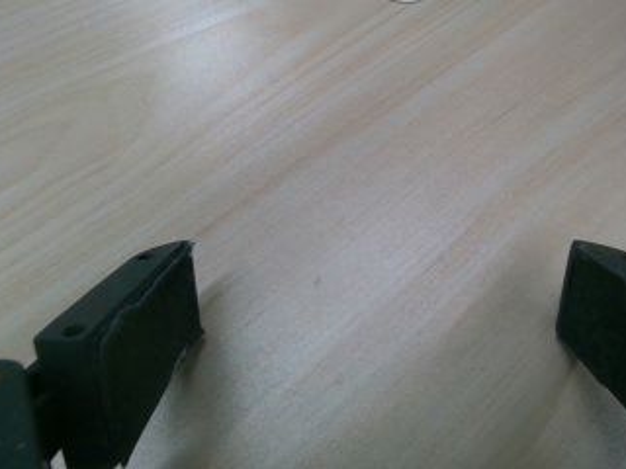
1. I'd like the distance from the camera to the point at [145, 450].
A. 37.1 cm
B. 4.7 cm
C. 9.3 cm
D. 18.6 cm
C. 9.3 cm
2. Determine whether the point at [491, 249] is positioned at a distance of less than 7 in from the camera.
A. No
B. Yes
B. Yes
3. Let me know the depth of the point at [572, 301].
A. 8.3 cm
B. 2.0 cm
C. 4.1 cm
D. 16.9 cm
A. 8.3 cm
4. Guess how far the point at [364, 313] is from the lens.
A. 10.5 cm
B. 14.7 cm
A. 10.5 cm
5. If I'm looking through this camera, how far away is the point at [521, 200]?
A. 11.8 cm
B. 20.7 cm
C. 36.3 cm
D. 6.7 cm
A. 11.8 cm
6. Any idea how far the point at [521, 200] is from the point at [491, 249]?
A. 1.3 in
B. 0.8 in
B. 0.8 in
